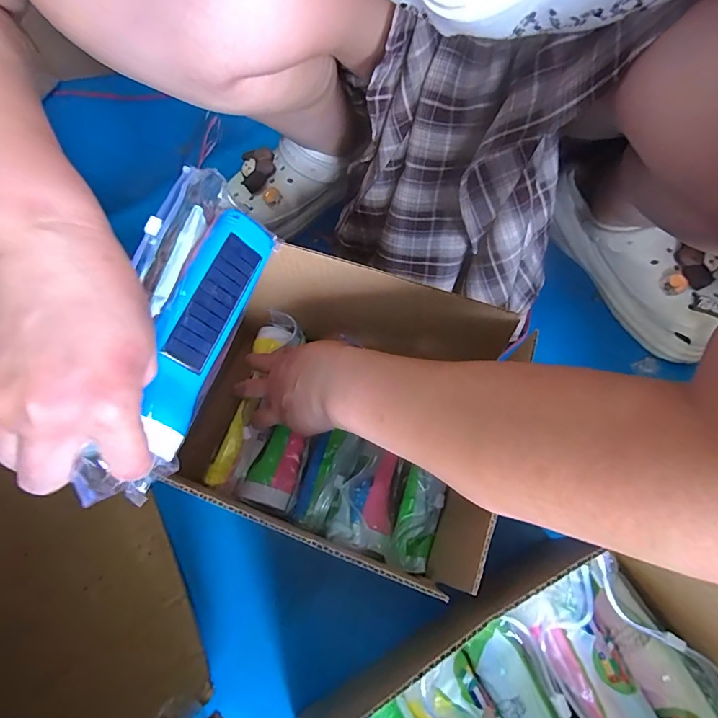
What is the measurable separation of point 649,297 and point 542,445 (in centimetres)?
37.5

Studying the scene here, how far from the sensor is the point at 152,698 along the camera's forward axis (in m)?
0.35

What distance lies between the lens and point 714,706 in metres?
0.27

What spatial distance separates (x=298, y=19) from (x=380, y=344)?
254 millimetres

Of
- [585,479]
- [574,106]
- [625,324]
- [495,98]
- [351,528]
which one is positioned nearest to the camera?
[585,479]

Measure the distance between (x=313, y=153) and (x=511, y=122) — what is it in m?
0.28

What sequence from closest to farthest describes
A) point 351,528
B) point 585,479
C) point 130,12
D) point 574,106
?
point 585,479 < point 130,12 < point 574,106 < point 351,528

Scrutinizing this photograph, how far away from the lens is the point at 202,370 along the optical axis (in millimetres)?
269

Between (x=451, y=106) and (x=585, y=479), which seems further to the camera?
(x=451, y=106)

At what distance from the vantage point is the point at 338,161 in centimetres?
50.5

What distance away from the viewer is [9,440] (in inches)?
7.29

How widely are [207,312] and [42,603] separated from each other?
1.085 ft

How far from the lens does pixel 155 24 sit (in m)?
0.20

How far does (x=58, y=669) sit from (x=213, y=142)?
0.64m

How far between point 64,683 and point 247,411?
10.11 inches

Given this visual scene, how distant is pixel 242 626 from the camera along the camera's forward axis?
1.247ft

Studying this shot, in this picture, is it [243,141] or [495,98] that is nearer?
[495,98]

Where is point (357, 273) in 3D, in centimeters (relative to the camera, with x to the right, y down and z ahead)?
(-0.1, -6.4, 31.9)

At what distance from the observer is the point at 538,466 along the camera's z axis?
18.1cm

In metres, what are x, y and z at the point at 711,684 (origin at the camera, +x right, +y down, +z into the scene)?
(0.215, 0.198, 0.276)

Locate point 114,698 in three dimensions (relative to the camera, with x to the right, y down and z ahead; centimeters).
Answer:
(-19.3, 26.7, 35.7)

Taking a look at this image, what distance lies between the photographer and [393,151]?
355mm

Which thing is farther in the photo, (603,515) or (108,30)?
(108,30)
